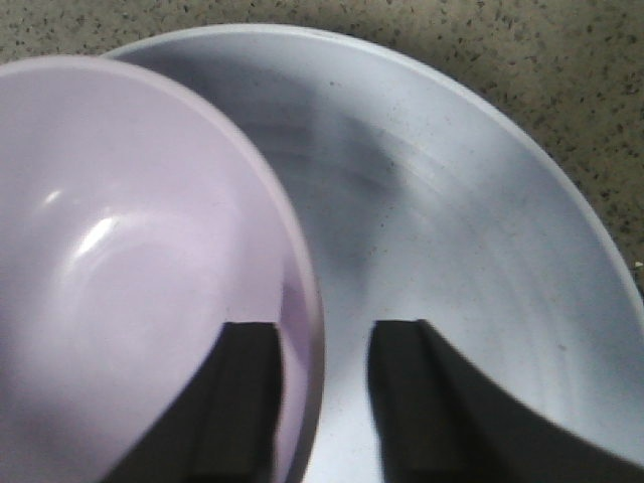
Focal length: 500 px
deeper of the spot at pixel (102,181) and the spot at pixel (262,229): The spot at pixel (102,181).
depth margin the spot at pixel (188,181) over the spot at pixel (617,273): 2.1 cm.
spatial distance the spot at pixel (301,19) to the spot at pixel (617,273): 12.7 cm.
real distance the spot at pixel (541,19) to the spot at pixel (188,181): 12.4 cm.
the spot at pixel (122,90) vs the spot at pixel (301,19) closest: The spot at pixel (122,90).
